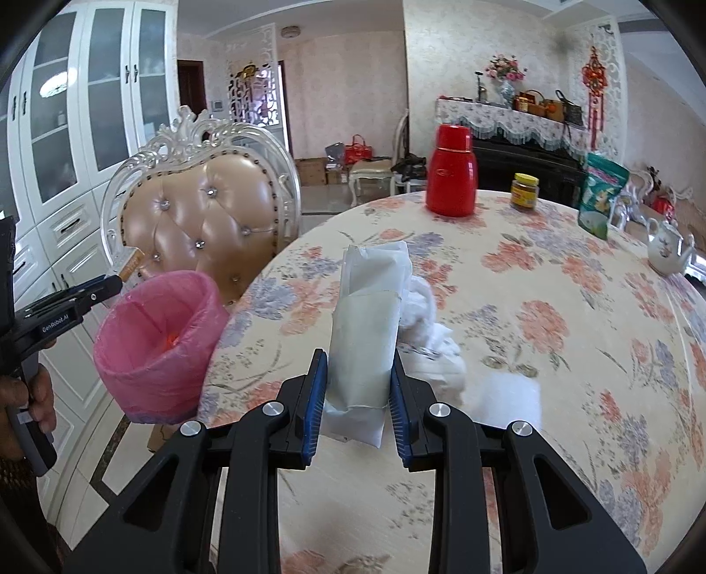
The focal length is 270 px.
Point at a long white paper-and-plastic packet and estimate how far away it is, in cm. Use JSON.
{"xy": [376, 273], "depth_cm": 12.4}
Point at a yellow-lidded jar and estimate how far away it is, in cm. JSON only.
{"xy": [525, 186], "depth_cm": 65.3}
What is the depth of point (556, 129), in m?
1.632
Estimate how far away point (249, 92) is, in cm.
250.4
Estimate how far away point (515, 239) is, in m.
0.537
